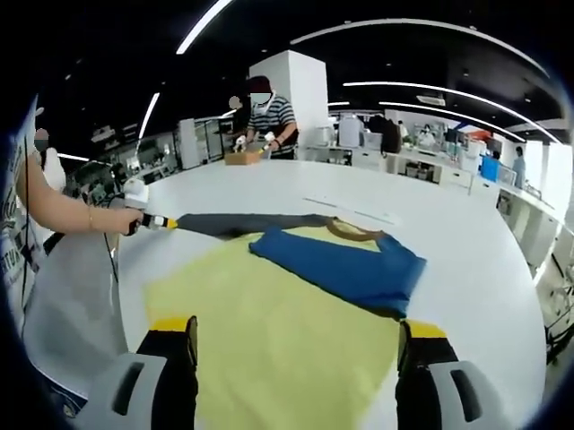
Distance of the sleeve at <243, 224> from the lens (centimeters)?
44.8 centimeters.
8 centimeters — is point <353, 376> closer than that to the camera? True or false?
False.
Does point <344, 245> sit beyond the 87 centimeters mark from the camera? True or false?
False.
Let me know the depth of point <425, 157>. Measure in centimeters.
205.7 centimeters.
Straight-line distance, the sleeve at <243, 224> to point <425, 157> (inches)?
107.8 inches.
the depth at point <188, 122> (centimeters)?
422.8 centimeters.
